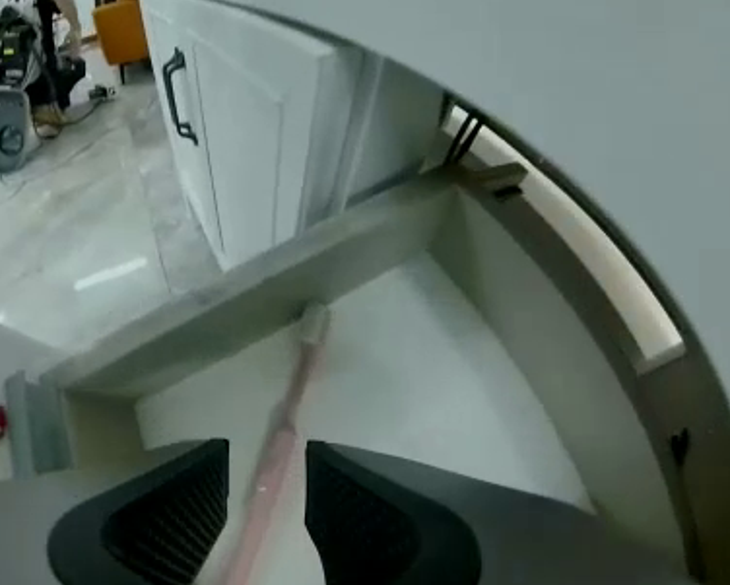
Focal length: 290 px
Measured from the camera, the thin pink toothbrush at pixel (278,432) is 0.136 metres away.
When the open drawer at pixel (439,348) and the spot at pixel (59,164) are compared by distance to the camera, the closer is the open drawer at pixel (439,348).
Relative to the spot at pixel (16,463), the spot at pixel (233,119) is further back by 0.141 metres.
